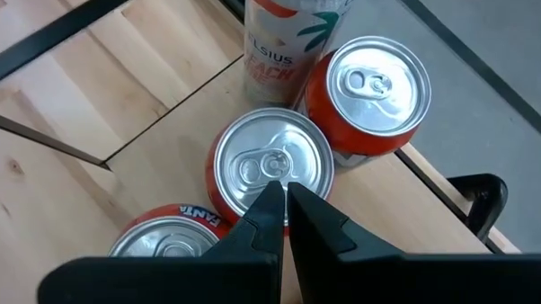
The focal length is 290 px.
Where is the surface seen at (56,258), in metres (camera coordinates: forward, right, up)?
(0.263, -0.197, -0.098)

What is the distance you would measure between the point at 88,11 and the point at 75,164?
0.673 ft

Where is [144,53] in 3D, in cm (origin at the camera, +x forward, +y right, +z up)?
(31.5, -13.9, 10.8)

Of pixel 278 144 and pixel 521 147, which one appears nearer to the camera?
pixel 278 144

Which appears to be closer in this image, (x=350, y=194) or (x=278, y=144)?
(x=278, y=144)

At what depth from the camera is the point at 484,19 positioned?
1388mm

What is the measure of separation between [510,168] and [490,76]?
421 mm

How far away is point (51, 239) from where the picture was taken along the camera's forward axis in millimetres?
266

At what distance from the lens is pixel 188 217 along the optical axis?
126 mm

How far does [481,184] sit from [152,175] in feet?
1.034

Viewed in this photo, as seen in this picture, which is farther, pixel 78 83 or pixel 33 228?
pixel 78 83

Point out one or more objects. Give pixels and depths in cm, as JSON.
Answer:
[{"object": "tall white can", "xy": [294, 43], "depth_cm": 15.3}]

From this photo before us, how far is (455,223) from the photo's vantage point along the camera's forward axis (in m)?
0.259

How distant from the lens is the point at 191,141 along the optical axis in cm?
25.3

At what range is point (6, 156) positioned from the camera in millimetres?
278

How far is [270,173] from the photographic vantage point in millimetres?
131

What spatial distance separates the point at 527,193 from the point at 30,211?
1585mm

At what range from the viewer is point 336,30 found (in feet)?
0.511
